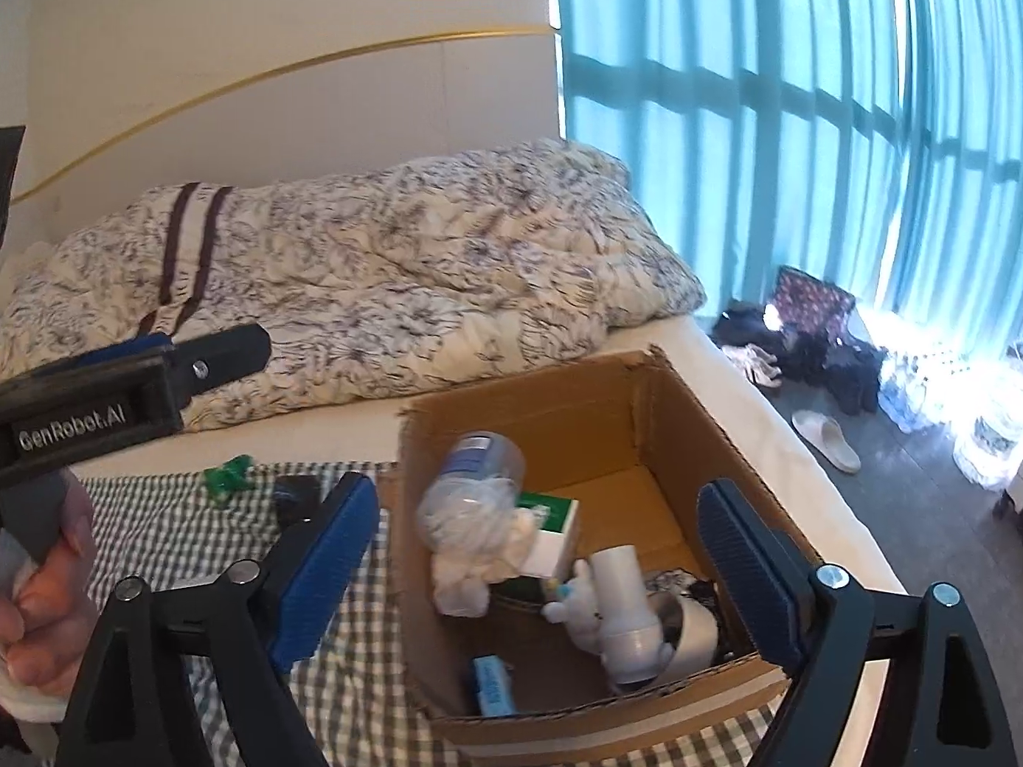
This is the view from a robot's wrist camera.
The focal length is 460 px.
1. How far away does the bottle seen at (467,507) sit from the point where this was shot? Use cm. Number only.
28.0
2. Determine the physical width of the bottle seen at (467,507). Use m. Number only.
0.056
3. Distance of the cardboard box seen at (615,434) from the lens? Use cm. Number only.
42.8
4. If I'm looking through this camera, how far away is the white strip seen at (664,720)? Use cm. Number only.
17.7
